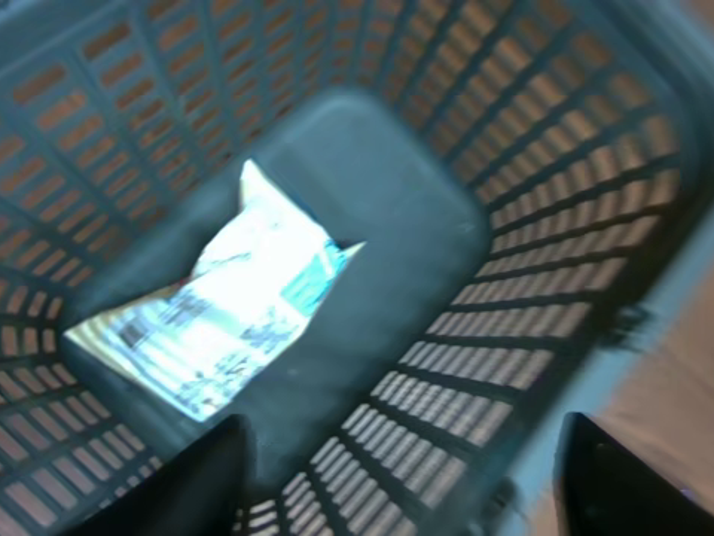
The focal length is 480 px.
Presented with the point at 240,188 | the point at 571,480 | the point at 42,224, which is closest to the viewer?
the point at 571,480

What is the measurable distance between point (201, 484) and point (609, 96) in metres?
0.308

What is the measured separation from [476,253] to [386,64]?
0.627ft

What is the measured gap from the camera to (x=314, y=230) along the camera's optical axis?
0.406m

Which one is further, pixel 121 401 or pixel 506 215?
pixel 506 215

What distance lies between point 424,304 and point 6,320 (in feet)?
1.026

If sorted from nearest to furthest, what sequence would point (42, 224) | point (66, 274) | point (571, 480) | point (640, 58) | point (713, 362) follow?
point (571, 480) → point (640, 58) → point (42, 224) → point (66, 274) → point (713, 362)

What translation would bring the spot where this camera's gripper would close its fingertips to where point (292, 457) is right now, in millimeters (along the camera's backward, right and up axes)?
(-308, -59, -123)

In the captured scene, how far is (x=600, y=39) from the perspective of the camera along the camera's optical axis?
265 mm

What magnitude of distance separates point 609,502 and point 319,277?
343mm

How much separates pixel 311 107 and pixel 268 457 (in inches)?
12.40

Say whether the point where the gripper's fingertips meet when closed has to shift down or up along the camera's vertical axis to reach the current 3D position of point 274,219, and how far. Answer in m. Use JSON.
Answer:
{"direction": "up", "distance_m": 0.073}

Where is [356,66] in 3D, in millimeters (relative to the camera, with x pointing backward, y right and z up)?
(-432, 0, 180)

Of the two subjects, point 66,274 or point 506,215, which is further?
point 506,215

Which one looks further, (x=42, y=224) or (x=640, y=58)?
(x=42, y=224)

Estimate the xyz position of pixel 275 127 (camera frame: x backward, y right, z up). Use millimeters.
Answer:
(-444, -72, 127)

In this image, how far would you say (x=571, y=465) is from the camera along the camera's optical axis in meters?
0.086

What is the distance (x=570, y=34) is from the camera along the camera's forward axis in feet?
0.905

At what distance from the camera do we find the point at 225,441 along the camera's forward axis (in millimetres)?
86

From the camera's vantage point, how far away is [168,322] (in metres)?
0.379

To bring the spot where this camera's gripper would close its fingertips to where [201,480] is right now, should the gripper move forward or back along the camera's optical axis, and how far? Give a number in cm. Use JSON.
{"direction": "back", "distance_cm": 1.9}

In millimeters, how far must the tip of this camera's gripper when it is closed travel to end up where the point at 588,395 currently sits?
130

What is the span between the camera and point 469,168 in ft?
1.441

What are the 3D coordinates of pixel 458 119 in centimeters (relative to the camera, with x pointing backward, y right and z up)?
(-40.2, 8.6, 12.5)

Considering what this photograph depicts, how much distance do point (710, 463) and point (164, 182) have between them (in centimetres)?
63.7

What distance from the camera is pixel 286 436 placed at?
412 mm

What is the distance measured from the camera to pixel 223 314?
0.387 m
